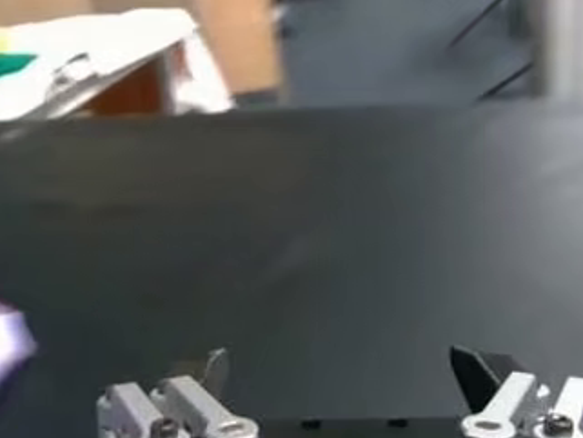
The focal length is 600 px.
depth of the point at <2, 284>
46.8 cm.

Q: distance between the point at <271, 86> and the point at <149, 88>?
154.0 cm.

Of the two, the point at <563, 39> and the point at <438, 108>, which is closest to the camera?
The point at <438, 108>.

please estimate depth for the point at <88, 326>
40.1 cm.

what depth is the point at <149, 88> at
138.3 cm.

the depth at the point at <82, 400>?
34.2 cm.

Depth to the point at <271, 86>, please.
286.9 cm.

